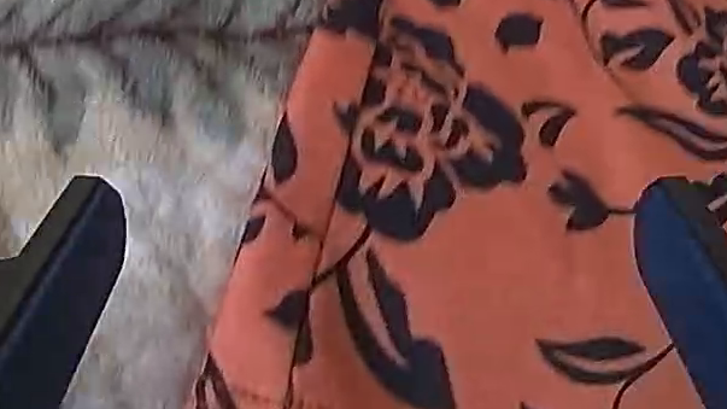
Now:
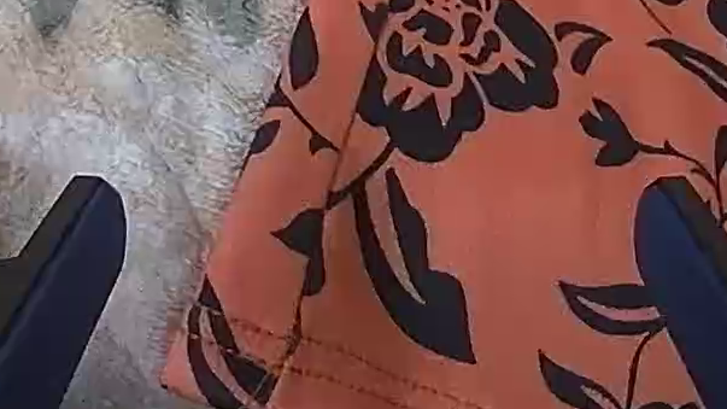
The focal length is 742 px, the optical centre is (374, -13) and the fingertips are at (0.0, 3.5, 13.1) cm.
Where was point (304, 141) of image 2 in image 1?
[288, 231]
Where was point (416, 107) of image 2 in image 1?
[390, 193]
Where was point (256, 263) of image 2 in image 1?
[251, 339]
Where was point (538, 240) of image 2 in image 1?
[513, 303]
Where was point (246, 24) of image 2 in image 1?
[233, 129]
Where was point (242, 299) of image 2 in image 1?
[241, 370]
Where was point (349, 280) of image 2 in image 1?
[335, 350]
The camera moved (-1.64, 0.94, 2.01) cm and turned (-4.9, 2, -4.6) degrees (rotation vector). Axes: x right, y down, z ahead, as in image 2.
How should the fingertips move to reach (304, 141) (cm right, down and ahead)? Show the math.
Same point in image 1: (288, 231)
Lens distortion: too large to triangulate
Estimated depth ≈ 15.9 cm
Right of the camera = (x - centre x) · depth / focal length = (304 - 374) · 15.9 / 742 = -1.5 cm
Down from the camera = (y - centre y) · depth / focal length = (141 - (-13)) · 15.9 / 742 = 3.3 cm
Offset = (right, down, depth) - fingertips = (-1.5, 3.3, 15.9) - (0.0, 3.5, 13.1) = (-1.5, -0.2, 2.8) cm
If I closed now, would that point be between the fingertips? no
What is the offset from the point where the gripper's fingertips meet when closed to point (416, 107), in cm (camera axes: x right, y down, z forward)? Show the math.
Same point in image 1: (390, 193)
Lens distortion: small
Without the rotation = (390, 193) rotated by (4.9, -2, 4.6) degrees = (350, 126)
Shift in x = 350 - 416 = -66 px
Pixels from centre = 350 - 374 = -24 px
Depth = (focal length · move right - pixels from centre · move ahead) / shift = (742 · (-1.64) - (-24) · 2.01) / (-66) = (-1216.88 - (-48.24)) / (-66) = -1168.64 / (-66) = 17.7 cm
Right of the camera = (x - centre x) · depth / focal length = (416 - 374) · 17.7 / 742 = 1.0 cm
Down from the camera = (y - centre y) · depth / focal length = (107 - (-13)) · 17.7 / 742 = 2.9 cm
Offset = (right, down, depth) - fingertips = (1.0, 2.9, 17.7) - (0.0, 3.5, 13.1) = (1.0, -0.6, 4.6) cm
If I closed now, would that point be between the fingertips? no
